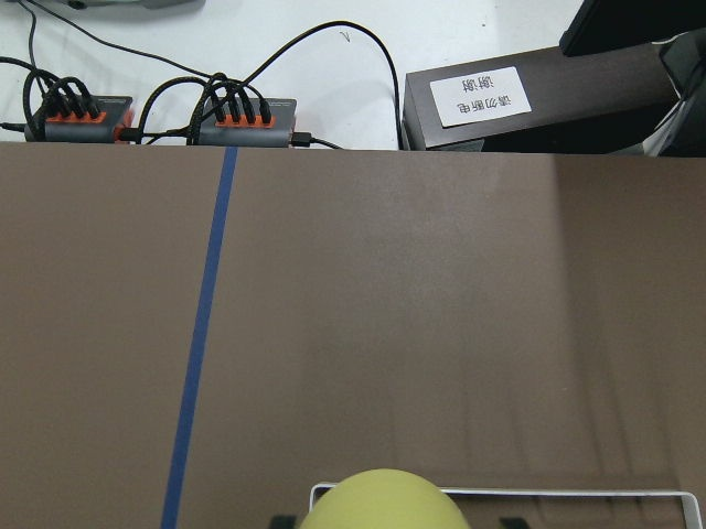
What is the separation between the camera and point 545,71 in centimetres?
45.9

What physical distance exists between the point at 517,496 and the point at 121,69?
0.568 m

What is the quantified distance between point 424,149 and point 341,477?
0.275 m

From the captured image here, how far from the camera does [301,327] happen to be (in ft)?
1.166

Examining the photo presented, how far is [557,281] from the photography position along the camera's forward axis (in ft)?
1.176

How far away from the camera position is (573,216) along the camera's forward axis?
37.4 centimetres

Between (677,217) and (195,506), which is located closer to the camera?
(195,506)

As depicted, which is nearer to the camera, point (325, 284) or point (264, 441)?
point (264, 441)

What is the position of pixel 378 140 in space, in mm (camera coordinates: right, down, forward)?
(25, -125, 519)

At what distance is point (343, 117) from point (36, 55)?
0.366 metres

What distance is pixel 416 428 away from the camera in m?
0.330

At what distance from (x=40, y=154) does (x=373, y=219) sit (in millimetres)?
276

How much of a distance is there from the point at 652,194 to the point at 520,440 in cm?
20.7

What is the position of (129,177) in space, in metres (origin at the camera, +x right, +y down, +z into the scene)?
(-0.177, -0.067, 0.401)

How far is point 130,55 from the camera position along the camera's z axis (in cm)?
57.3

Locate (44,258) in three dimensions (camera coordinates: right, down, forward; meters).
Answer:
(-0.232, -0.003, 0.381)

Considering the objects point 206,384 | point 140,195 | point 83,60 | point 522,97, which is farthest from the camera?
point 83,60

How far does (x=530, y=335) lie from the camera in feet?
1.137

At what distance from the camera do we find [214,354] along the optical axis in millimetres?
352

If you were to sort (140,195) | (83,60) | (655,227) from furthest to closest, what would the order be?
(83,60), (140,195), (655,227)

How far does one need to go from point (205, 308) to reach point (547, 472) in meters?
0.251

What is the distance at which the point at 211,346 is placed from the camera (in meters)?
0.354

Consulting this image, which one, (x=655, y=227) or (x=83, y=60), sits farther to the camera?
(x=83, y=60)
